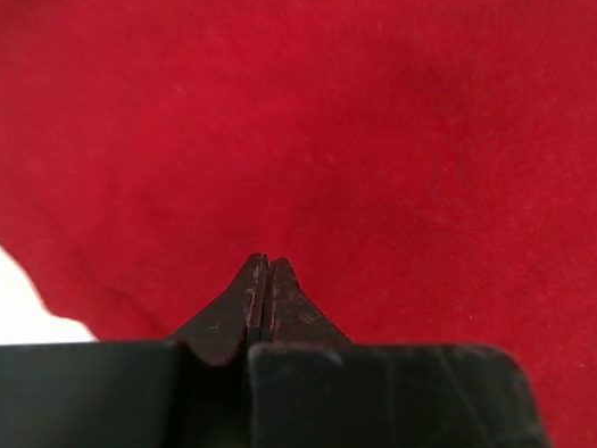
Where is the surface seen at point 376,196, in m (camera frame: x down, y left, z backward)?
(-0.011, -0.030, -0.169)

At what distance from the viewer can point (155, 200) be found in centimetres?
18.1

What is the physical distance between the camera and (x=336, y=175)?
16.8 cm

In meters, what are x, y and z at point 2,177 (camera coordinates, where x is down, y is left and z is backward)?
(-0.020, 0.127, -0.187)

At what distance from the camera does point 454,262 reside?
17.2 centimetres

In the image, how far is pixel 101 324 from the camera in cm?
20.0

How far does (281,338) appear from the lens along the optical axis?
7.9 cm

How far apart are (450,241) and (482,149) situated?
36 mm

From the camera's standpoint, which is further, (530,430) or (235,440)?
(235,440)

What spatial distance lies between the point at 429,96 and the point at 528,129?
0.119 feet

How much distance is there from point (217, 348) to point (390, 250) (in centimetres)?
11.2

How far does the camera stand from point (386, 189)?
0.550ft

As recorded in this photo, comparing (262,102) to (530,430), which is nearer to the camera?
(530,430)

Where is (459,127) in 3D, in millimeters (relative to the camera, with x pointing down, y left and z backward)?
(-34, -57, -158)

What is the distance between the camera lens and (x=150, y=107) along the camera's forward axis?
0.558 feet

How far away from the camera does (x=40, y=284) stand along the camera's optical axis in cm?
19.9

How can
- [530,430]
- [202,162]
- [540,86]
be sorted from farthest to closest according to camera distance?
1. [202,162]
2. [540,86]
3. [530,430]

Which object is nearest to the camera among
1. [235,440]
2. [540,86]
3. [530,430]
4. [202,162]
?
[530,430]

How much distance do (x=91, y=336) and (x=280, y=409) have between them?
201 millimetres

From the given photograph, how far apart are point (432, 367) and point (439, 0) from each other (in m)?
0.148

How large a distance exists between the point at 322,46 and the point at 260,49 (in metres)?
0.022

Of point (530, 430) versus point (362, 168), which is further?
point (362, 168)

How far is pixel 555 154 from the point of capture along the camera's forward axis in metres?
0.156
